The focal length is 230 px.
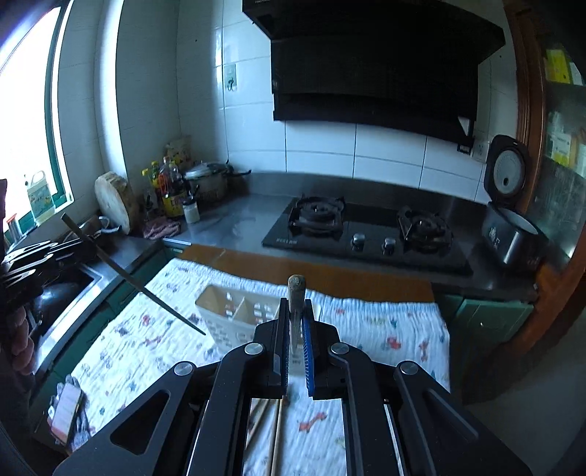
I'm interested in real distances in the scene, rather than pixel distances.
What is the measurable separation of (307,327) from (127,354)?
509 mm

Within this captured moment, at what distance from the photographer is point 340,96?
2.536 ft

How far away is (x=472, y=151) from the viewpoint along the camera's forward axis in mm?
730

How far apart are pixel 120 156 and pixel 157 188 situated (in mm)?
267

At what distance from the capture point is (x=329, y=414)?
298mm

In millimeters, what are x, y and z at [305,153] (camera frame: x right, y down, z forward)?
(63, -459, 1015)

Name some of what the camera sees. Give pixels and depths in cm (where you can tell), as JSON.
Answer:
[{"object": "cloth", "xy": [384, 329], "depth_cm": 44.4}, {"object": "white divided utensil holder", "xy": [233, 319]}, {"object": "pot", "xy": [209, 183], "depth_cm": 100.5}, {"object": "phone", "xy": [66, 406]}, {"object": "rice cooker", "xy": [512, 227]}, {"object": "steel counter", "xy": [233, 219], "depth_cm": 92.7}]

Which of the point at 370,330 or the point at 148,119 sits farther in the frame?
the point at 148,119

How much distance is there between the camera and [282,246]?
0.748 metres

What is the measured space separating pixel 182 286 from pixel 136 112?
0.922 metres

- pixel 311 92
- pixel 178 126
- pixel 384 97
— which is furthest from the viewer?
pixel 178 126

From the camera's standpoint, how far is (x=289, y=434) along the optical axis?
27.0 centimetres

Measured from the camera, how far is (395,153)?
0.885m

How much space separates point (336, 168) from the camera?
101.3 centimetres

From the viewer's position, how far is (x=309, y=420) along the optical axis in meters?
0.290

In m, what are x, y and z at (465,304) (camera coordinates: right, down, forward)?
(0.560, 0.180, 0.556)

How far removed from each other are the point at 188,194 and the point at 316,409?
962 mm

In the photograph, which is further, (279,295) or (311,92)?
(311,92)
